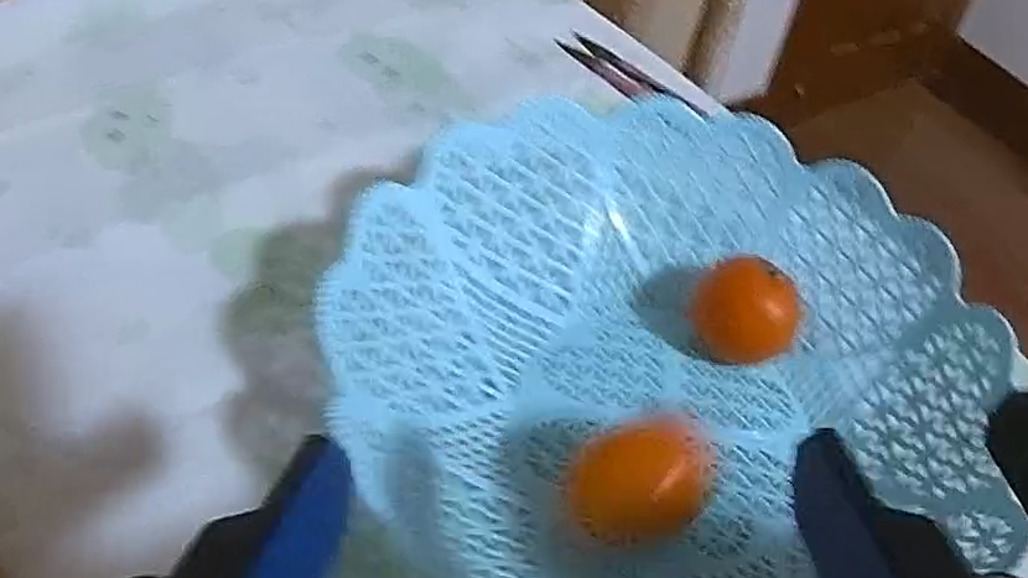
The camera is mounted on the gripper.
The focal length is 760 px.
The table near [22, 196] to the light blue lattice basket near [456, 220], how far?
7.5 inches

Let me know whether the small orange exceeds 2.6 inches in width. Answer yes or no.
no

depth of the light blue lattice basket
9.6 inches

